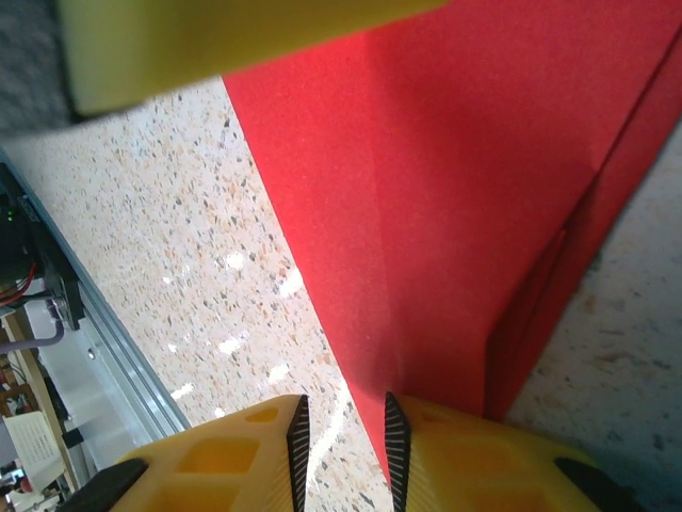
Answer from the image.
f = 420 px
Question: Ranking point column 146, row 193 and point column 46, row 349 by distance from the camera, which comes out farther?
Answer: The farther one is point column 46, row 349.

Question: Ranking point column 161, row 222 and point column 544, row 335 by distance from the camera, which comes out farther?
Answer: The farther one is point column 161, row 222.

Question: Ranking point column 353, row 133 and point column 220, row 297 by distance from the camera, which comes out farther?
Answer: The farther one is point column 220, row 297.

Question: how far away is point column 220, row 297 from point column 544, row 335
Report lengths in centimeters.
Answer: ~11.3 centimetres

